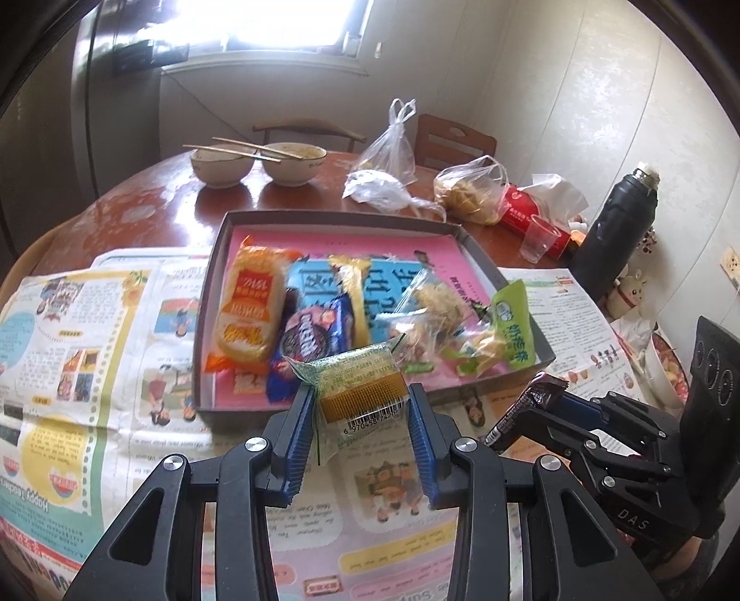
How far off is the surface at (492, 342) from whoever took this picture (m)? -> 0.220
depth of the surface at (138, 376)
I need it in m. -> 0.168
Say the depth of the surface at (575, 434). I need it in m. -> 0.114
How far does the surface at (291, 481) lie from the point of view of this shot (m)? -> 0.071
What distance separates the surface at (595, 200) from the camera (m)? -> 0.691
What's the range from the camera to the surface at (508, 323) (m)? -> 0.221
